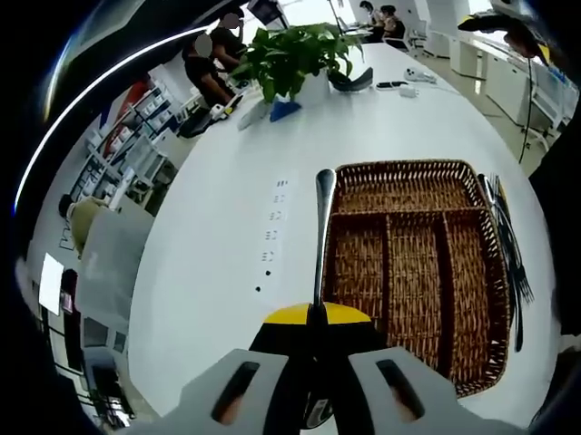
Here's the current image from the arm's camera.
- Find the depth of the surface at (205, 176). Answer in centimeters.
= 57.0
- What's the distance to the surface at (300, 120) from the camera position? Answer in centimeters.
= 54.1
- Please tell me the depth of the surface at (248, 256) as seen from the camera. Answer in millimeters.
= 347
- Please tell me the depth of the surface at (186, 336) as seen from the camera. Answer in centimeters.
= 29.8
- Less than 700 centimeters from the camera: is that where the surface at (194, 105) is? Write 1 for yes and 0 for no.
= 1
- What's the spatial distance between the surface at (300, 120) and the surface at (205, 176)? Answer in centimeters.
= 36.3
